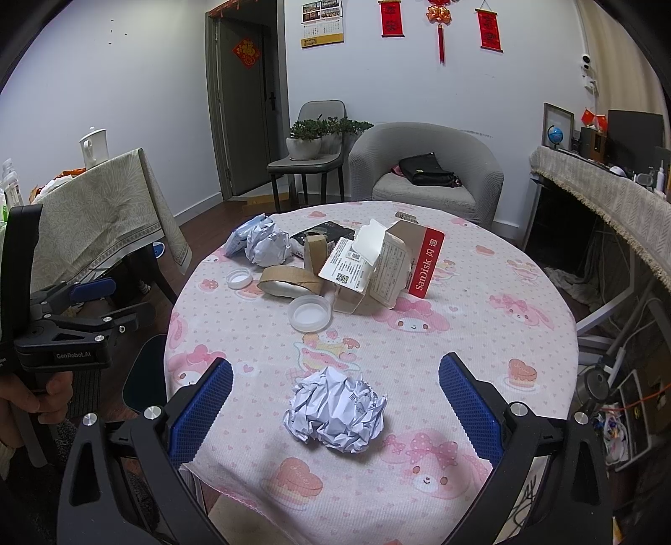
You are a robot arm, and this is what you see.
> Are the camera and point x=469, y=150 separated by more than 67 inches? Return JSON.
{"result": false}
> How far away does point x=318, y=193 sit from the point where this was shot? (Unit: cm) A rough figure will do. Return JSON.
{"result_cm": 191}
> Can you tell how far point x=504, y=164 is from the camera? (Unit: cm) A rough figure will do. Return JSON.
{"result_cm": 124}
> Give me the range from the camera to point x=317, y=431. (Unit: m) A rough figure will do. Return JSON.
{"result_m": 0.13}
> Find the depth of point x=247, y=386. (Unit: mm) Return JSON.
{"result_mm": 180}
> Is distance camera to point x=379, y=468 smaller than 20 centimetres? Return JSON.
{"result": true}
